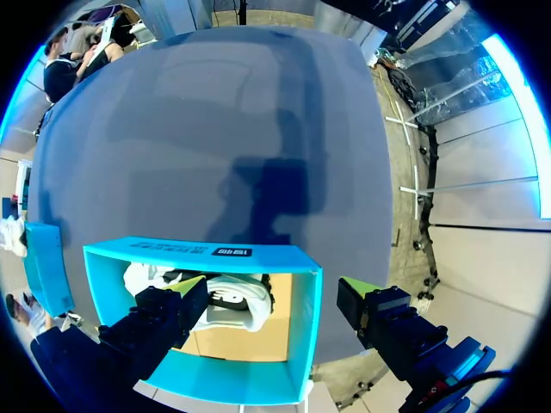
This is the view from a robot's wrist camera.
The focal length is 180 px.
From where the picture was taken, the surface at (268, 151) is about 338 mm away.
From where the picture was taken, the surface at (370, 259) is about 354 mm away.
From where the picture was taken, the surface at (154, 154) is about 316 mm away.
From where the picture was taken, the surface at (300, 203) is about 341 mm away.
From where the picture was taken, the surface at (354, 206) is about 352 mm away.
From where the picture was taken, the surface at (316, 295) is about 198 mm away.
